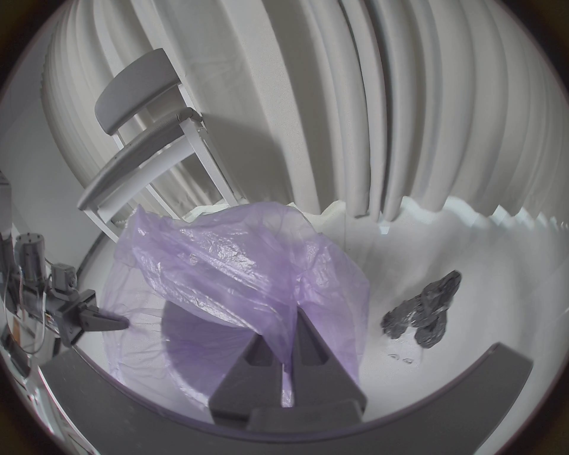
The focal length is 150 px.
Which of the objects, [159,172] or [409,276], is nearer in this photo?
[159,172]

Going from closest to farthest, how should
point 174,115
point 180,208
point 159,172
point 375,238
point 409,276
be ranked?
point 174,115 < point 159,172 < point 409,276 < point 375,238 < point 180,208

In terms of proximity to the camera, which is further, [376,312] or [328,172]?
[328,172]

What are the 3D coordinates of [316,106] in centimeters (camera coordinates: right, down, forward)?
(7.2, -27.5, 28.9)

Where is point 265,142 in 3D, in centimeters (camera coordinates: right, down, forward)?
(-5.4, -25.3, 41.9)

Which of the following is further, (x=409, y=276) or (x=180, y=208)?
(x=180, y=208)

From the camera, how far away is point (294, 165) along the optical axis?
0.411 m

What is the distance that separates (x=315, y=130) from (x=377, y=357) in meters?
0.522

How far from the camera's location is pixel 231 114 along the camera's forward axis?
1.091 ft

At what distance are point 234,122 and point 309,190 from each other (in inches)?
11.23

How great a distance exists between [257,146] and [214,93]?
19.0 centimetres

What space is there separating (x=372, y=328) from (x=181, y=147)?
559mm

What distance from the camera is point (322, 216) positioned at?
531mm

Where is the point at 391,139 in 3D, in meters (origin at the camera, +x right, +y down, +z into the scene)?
(0.233, -0.191, 0.261)

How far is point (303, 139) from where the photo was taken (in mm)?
328

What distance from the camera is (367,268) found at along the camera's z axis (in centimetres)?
36.7

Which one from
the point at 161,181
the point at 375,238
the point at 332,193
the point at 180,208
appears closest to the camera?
the point at 375,238

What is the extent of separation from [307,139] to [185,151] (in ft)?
0.902

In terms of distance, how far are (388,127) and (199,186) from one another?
0.742m

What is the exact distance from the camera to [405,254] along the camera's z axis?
0.350 meters

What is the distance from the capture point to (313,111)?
0.969 feet

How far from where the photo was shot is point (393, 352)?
0.208 m

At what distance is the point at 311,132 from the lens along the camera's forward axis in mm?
325
